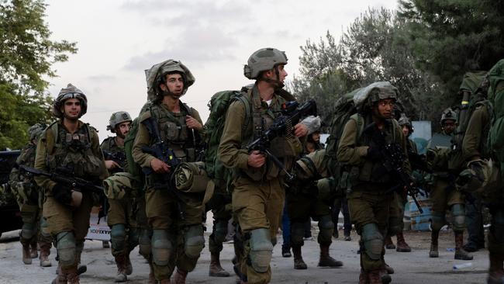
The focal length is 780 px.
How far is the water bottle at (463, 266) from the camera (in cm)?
975.8
